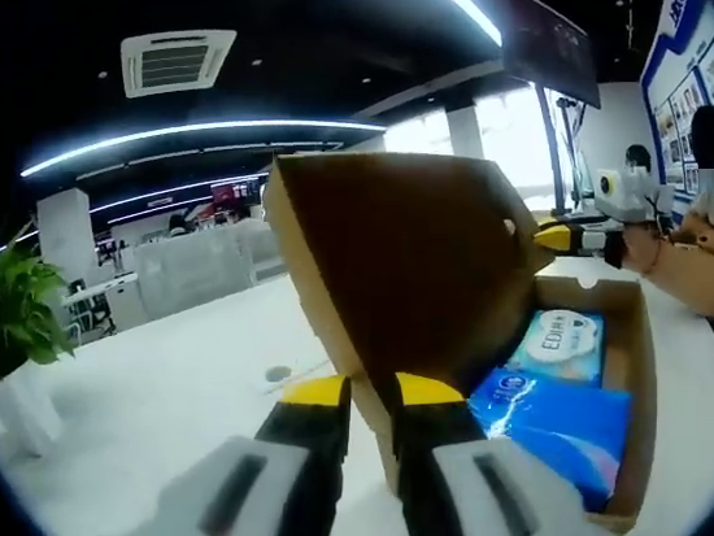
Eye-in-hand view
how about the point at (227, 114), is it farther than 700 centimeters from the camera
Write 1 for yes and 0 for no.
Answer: 0
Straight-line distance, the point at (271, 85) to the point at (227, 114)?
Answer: 90 centimeters.
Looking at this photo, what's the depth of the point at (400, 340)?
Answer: 15 centimeters.
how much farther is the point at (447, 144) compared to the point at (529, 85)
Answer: 150 centimeters.
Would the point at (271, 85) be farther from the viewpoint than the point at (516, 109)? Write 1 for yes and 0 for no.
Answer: 0
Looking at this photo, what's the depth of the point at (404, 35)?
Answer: 218 centimeters.
